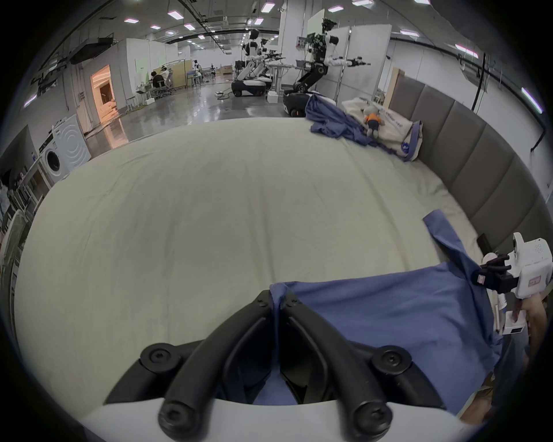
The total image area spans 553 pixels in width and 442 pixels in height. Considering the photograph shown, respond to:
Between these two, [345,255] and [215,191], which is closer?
[345,255]

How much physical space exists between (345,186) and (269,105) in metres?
2.785

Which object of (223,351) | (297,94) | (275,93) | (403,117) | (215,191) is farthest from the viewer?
(275,93)

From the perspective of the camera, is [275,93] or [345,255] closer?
[345,255]

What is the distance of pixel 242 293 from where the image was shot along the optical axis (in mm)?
176

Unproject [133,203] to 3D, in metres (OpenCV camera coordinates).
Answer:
(-0.283, -0.036, 0.242)

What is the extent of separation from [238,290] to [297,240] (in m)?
0.104

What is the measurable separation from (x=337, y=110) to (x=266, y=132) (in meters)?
0.323

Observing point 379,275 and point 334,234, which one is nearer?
point 379,275

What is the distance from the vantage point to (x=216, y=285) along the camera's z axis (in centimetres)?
17.8

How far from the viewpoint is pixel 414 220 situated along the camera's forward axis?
275 millimetres

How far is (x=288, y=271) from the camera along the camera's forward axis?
7.81 inches

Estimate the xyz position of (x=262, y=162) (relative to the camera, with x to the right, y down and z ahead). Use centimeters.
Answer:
(-3.1, -13.0, 34.0)

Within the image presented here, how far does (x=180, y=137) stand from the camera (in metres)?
0.419

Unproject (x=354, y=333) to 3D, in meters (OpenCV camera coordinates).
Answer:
(0.082, 0.118, 0.133)

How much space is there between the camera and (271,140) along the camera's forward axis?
41.7 cm

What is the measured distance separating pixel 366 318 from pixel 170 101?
5.313 metres

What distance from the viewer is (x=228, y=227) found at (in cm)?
23.0

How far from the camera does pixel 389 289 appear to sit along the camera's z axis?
0.553ft

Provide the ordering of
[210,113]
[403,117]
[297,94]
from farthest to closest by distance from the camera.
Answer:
[210,113], [297,94], [403,117]

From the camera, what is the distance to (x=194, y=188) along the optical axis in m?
0.275

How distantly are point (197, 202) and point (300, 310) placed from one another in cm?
24.2

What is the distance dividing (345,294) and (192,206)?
25.6cm
